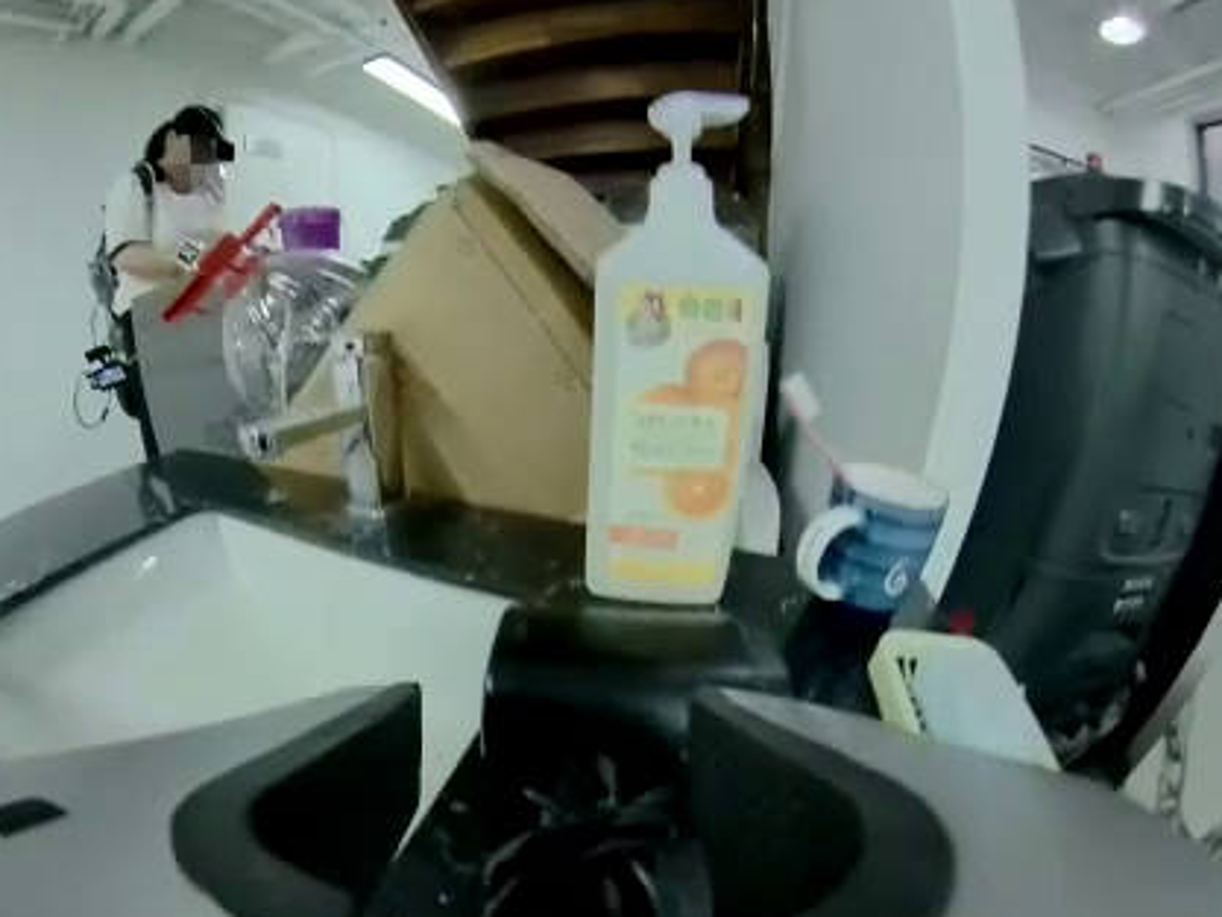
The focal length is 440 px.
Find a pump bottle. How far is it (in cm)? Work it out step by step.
Position in the image: (675, 426)
Endpoints: (592, 345), (765, 352)
Size in the image = sqrt((765 - 592)^2 + (352 - 345)^2) = 173 px
Real size: about 9.5 cm
Distance = focal length * real size / size in the image = 440 * 9.5 / 173 = 24.2 cm
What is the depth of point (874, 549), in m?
0.23
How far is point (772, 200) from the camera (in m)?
1.71
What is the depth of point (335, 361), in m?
0.36
